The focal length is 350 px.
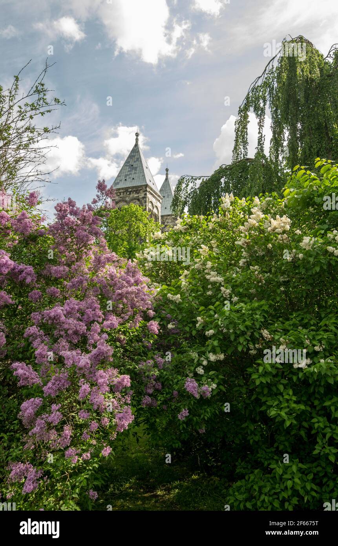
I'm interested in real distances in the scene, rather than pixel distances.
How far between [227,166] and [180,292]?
21.6 ft

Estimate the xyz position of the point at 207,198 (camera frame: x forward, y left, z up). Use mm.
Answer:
(10539, -1150, 2235)

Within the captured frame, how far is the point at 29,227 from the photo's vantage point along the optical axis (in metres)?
4.76

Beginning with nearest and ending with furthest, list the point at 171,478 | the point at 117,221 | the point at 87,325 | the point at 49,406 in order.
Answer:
the point at 49,406, the point at 87,325, the point at 171,478, the point at 117,221

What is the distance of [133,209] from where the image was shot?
2912 cm

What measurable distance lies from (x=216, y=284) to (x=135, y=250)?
1657 cm

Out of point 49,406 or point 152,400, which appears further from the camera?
point 152,400

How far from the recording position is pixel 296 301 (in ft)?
15.8

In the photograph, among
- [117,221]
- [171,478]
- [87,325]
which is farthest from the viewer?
[117,221]

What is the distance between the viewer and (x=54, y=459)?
3328 millimetres

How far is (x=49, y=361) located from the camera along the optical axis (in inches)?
148

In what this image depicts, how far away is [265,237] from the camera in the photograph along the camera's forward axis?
472 cm

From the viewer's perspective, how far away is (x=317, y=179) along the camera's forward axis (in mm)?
4512

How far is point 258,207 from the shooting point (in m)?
5.71

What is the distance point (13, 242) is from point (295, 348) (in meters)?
3.93

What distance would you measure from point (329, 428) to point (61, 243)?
398 centimetres

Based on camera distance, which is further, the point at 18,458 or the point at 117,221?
the point at 117,221

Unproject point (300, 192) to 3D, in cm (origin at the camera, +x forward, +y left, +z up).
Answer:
(445, -168, 103)

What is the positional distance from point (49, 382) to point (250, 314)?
234cm

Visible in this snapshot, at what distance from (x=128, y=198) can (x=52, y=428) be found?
46.0m

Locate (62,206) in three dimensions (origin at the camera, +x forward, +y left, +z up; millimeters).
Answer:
(4844, 1482, 924)

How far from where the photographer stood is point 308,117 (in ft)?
29.5

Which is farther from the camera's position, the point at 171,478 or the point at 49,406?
the point at 171,478
